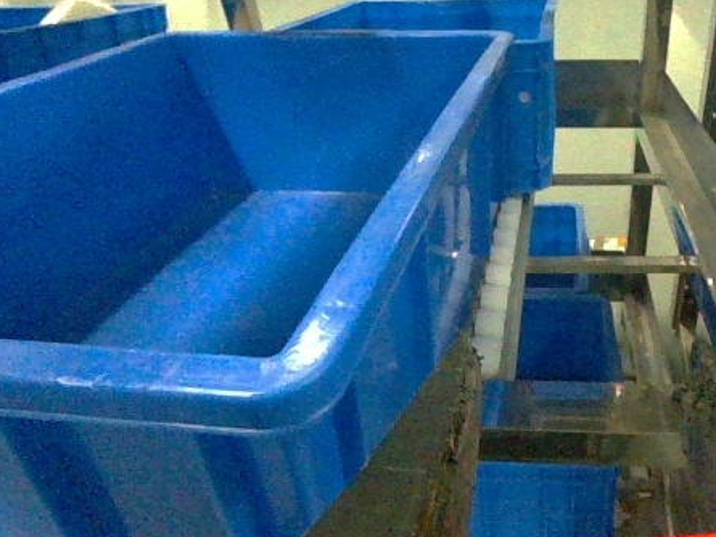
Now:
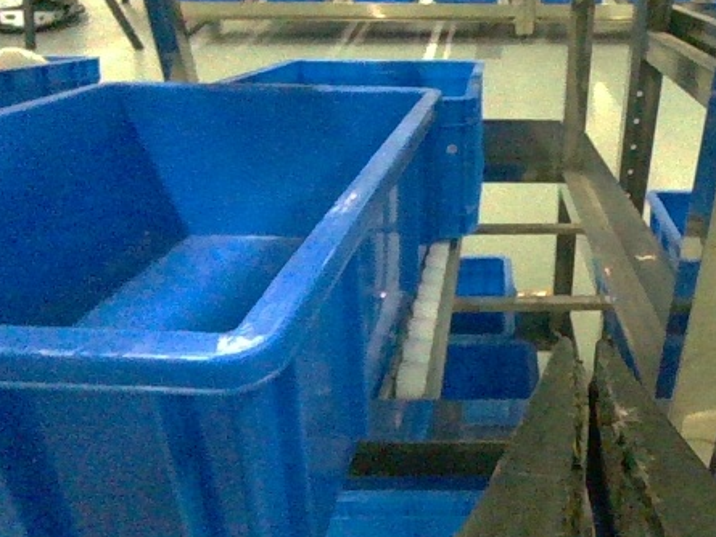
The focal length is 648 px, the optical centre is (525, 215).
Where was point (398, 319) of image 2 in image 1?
[469, 285]
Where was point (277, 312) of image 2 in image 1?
[332, 326]
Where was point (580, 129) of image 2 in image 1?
[659, 69]
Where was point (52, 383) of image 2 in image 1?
[74, 415]
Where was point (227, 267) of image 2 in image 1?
[294, 225]
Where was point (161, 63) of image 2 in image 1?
[225, 8]
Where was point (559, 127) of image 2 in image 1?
[636, 67]
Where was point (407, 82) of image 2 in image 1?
[475, 24]
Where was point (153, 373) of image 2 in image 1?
[186, 409]
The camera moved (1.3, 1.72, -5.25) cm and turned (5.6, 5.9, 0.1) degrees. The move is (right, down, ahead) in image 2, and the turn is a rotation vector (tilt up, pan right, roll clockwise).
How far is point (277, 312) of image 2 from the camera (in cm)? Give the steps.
In image 1: (332, 326)
Lens distortion: small
Without the rotation = (332, 326) rotated by (-5.6, -5.9, -0.1) degrees = (252, 399)
Disparity in y = 399 - 312 = 87 px
Pixels from centre = 399 - 215 = 184 px
Depth = (focal length * move down - pixels from centre * move ahead) / disparity = (648 * 1.72 - 184 * (-5.25)) / 87 = (1114.56 - (-966)) / 87 = 2080.56 / 87 = 23.9 cm
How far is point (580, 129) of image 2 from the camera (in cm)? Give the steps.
In image 1: (659, 69)
Lens distortion: small
Without the rotation = (659, 69) rotated by (-5.6, -5.9, -0.1) degrees = (589, 136)
Disparity in x = 589 - 580 = 9 px, too small to triangulate
Estimated depth ≈ 106.5 cm
